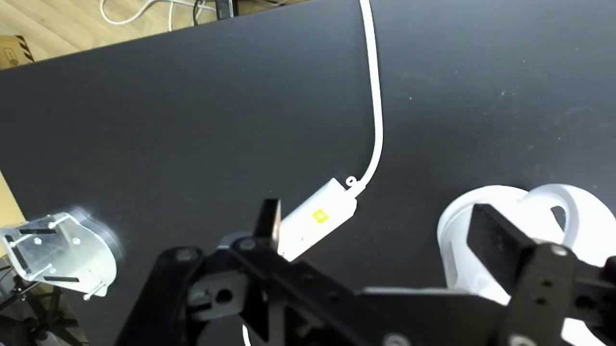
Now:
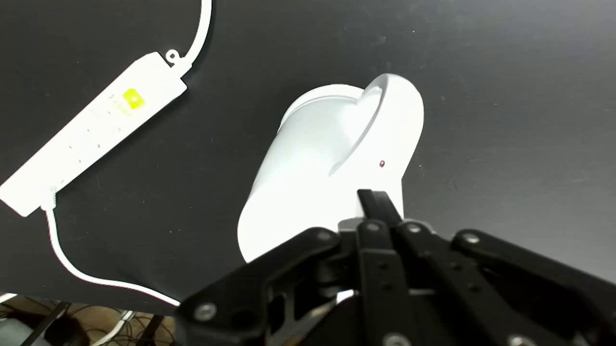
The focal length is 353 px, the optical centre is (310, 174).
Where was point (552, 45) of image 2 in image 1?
out of view
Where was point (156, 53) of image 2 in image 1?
[334, 179]
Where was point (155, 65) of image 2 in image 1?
[336, 189]
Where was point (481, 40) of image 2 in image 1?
out of view
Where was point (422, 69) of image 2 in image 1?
[571, 166]
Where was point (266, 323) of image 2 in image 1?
on the gripper
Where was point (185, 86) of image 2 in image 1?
[356, 202]
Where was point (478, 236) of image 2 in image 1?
on the gripper
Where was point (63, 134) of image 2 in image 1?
hidden
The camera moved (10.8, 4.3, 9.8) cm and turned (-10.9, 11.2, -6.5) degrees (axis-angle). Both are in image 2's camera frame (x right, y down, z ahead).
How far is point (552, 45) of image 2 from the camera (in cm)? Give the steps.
Match in image 1: out of view, so can't triangulate
Depth by eye: about 32.5 cm
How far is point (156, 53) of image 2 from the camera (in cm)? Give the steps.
Match in image 1: (334, 179)
Lens distortion: small
Without the rotation = (334, 179) rotated by (10.9, -11.2, 6.5) degrees = (268, 110)
Shift in x = 268 - 156 = 112 px
Pixels from centre = 268 - 310 = -42 px
Depth = (focal length * move right - pixels from centre * move ahead) / shift = (353 * 10.8 - (-42) * 9.8) / 112 = (3812.4 - (-411.6)) / 112 = 4224 / 112 = 37.7 cm
